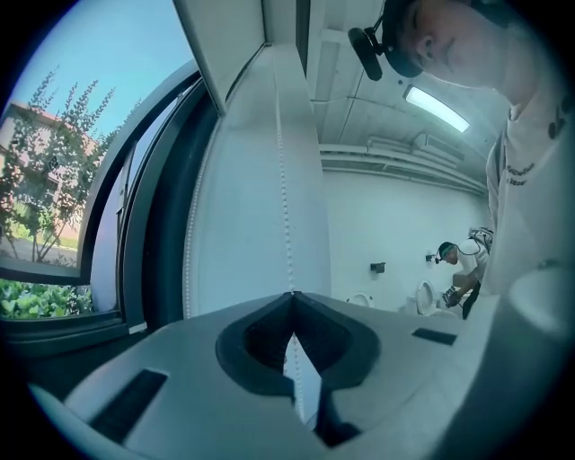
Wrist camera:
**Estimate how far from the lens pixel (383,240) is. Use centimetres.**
167.3 cm.

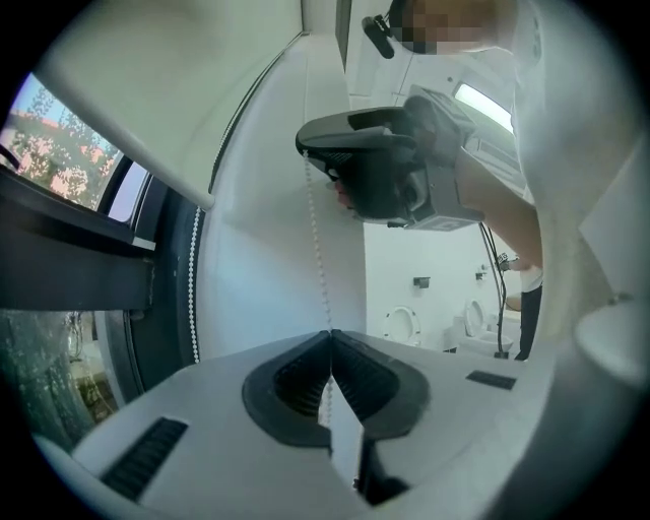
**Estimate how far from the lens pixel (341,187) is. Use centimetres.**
15.4 cm.

